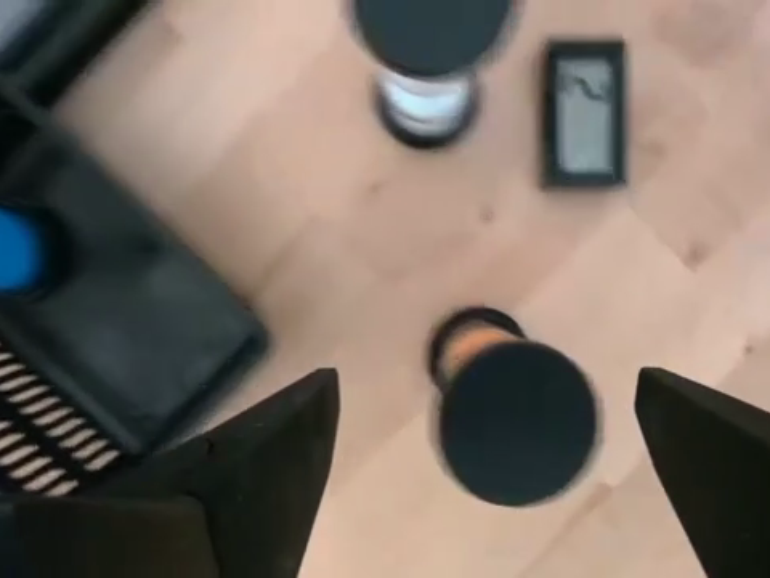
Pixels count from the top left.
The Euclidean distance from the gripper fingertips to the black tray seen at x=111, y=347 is eight inches.
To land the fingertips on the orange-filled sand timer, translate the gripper zero inches right, one inch down and one inch forward.
